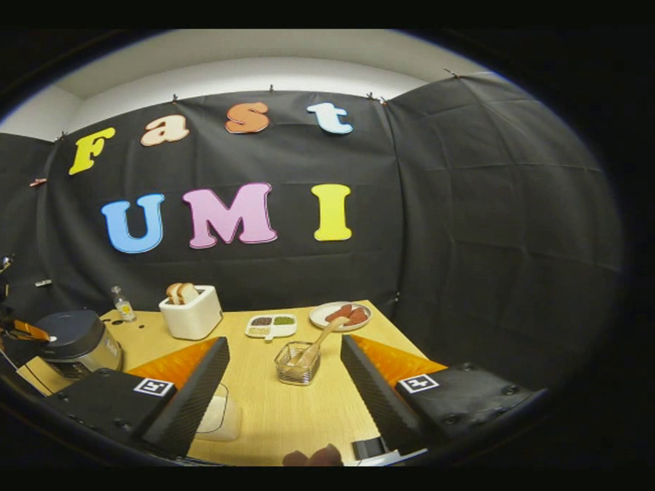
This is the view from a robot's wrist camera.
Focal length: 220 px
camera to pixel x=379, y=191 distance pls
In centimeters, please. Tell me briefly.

Somewhere near 88.5 centimeters.

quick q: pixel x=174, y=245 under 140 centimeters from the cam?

Yes

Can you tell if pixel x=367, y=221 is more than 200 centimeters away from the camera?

No

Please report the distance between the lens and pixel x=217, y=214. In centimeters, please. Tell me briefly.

72.6 centimeters, roughly.

